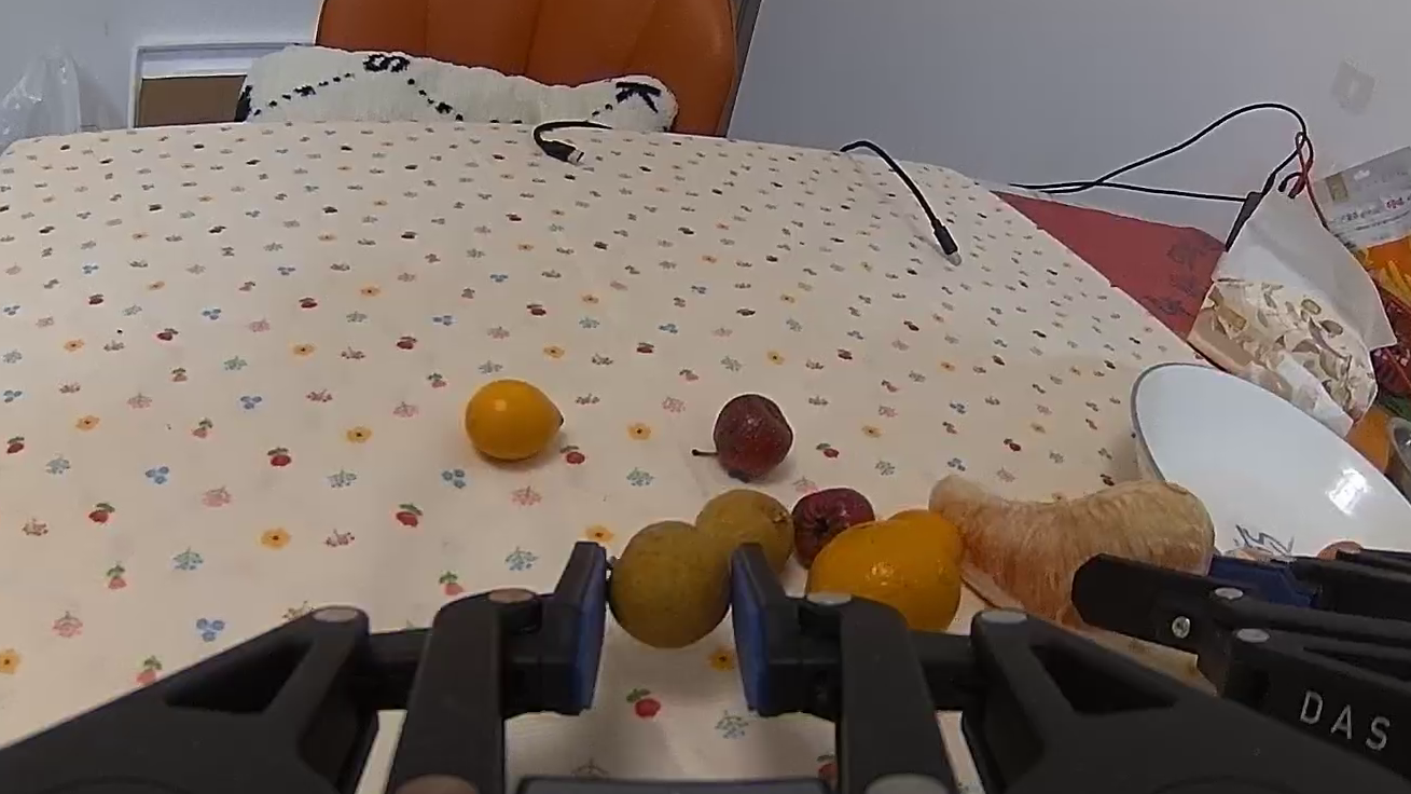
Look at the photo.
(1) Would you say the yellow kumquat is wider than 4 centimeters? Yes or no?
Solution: no
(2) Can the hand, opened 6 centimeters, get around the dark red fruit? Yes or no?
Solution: yes
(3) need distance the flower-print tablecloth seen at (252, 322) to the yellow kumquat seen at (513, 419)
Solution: The distance separating the flower-print tablecloth and the yellow kumquat is roughly 11.5 centimeters.
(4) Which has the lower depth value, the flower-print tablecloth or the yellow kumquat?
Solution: The flower-print tablecloth and the yellow kumquat differ in depth, and the closer of them is the yellow kumquat.
